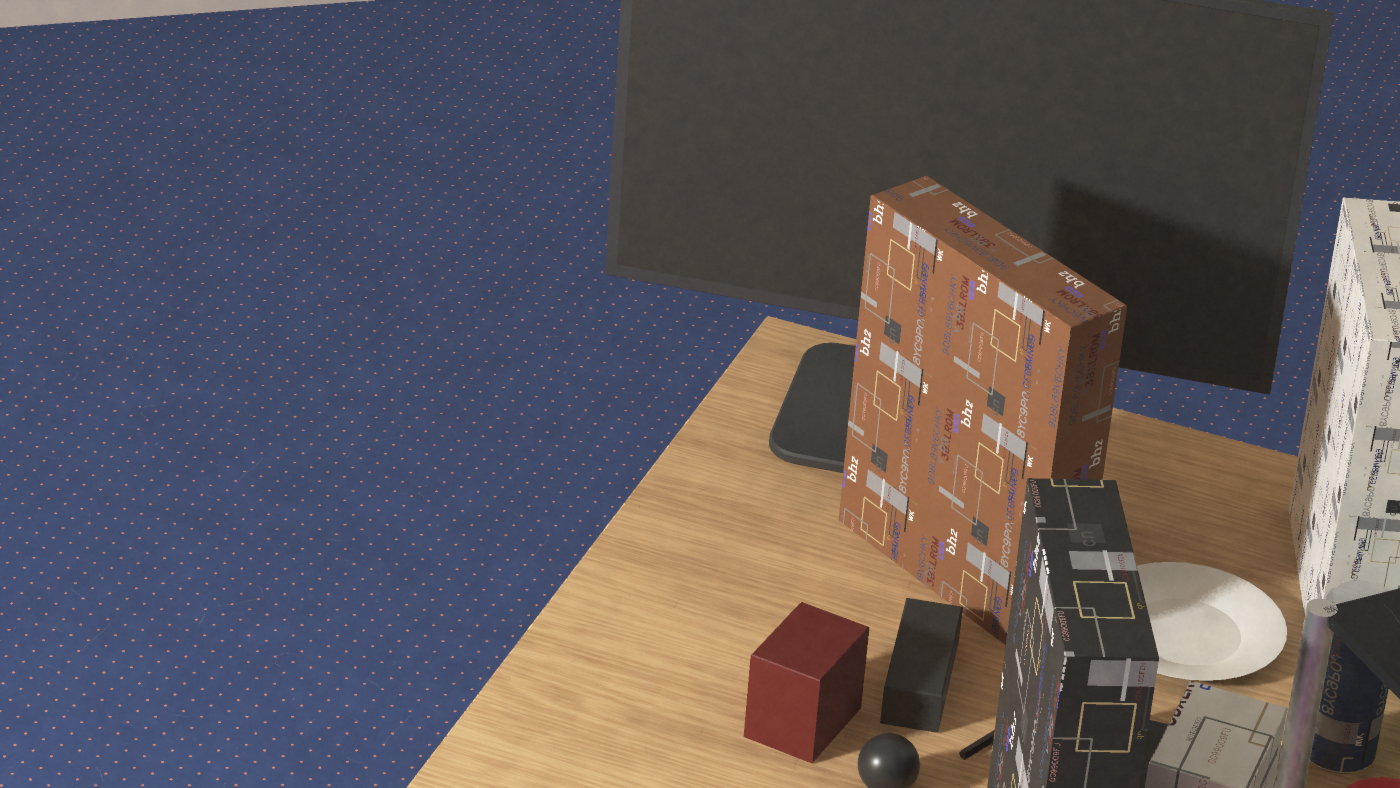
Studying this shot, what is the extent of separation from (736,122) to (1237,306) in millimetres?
400

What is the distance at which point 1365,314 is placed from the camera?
2.765 metres

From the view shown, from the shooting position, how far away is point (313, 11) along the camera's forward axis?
4.970 m

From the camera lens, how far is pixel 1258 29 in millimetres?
2865

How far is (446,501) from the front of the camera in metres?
4.095

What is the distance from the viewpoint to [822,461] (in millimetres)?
3053

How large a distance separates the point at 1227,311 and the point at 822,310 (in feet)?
1.027

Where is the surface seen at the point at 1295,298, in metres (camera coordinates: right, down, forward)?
(0.677, -0.109, 4.538)

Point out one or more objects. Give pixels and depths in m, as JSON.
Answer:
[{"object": "box", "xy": [1353, 414], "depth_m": 2.785}]

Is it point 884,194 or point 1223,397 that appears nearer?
point 884,194

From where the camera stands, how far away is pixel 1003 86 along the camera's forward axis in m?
2.938

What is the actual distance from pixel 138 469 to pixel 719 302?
2.345ft

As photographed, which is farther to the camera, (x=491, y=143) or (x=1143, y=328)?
(x=491, y=143)

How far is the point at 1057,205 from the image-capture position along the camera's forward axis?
9.776ft

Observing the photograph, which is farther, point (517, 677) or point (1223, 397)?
point (1223, 397)

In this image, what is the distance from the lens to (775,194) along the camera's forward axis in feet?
9.951

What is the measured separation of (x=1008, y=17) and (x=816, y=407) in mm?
376

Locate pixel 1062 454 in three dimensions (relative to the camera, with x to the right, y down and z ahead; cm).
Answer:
(25.2, 4.2, 277.7)
